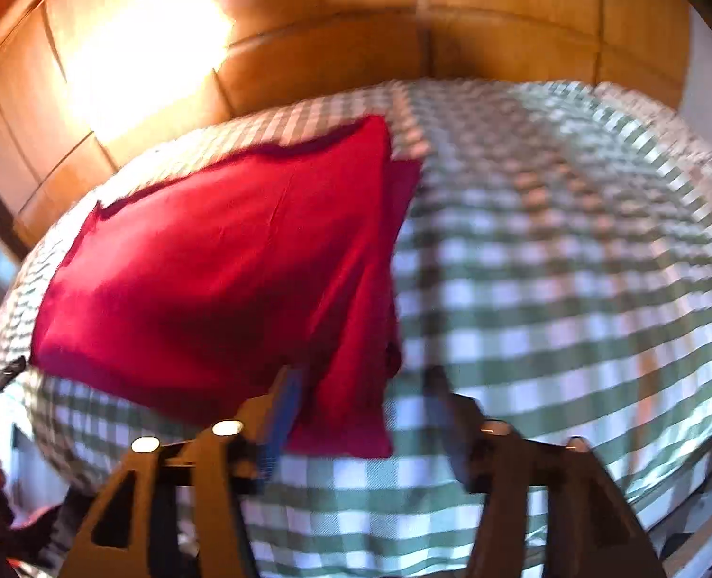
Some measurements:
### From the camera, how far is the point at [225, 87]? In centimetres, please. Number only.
43.3

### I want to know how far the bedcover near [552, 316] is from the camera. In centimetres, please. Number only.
13.6

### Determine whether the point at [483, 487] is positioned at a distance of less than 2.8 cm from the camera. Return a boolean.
false

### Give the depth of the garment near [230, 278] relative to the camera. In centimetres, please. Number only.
14.3

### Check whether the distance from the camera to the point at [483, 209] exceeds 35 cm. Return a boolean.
false

